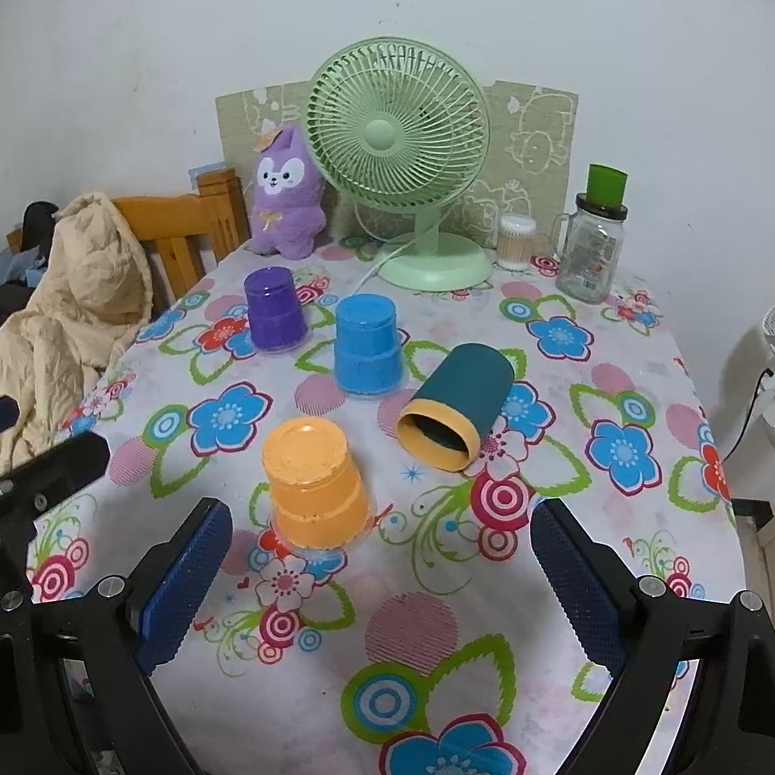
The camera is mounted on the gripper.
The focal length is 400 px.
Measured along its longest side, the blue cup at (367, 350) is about 92 mm.
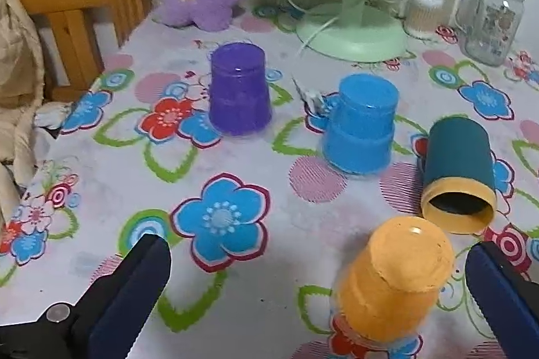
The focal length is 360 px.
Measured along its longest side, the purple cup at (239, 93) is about 93 mm.
